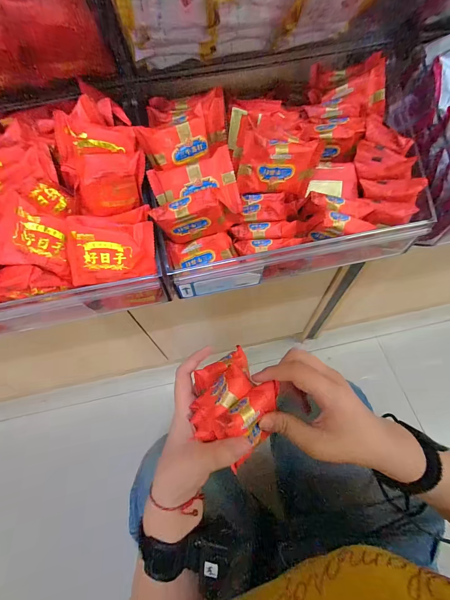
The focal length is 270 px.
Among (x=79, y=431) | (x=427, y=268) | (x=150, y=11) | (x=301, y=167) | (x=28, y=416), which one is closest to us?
(x=150, y=11)

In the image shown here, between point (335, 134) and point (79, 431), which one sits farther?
point (79, 431)

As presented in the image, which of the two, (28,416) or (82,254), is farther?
(28,416)

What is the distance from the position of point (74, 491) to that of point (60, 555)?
152 millimetres

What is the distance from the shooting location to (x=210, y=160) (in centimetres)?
27.3

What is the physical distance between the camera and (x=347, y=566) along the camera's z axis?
22.5 centimetres

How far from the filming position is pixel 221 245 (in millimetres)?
298

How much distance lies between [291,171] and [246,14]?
134 millimetres

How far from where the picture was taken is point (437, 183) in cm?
32.7

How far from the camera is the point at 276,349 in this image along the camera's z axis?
2.909 feet

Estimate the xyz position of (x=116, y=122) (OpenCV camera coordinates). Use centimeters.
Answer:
(-11.3, -18.5, 28.6)

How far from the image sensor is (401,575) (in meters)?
0.211

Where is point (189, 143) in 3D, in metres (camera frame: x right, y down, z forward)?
(-0.036, -0.158, 0.278)

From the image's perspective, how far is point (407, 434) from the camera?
0.886 feet

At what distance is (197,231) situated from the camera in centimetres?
27.8

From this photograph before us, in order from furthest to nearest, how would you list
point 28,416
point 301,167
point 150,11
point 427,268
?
point 28,416 → point 427,268 → point 301,167 → point 150,11

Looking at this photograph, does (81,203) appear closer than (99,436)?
Yes

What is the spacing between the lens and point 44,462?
0.843 meters

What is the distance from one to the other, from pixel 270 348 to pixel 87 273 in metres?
0.723

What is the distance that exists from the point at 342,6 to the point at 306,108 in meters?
0.089

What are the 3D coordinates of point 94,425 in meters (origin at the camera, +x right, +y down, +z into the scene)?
(-0.464, 0.448, 0.979)

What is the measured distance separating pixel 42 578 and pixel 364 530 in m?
0.888
